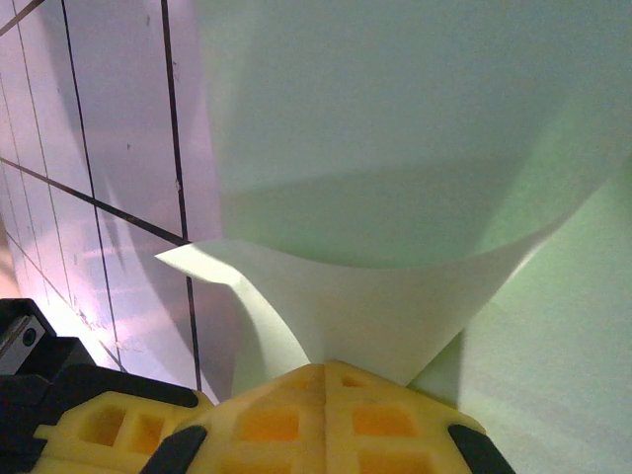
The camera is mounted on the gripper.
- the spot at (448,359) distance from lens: 7.1 centimeters
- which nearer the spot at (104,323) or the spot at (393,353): the spot at (393,353)
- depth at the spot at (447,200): 6.5 centimeters
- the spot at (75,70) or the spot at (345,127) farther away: the spot at (75,70)
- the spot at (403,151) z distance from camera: 6.9 centimeters
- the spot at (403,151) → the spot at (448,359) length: 3.8 centimeters
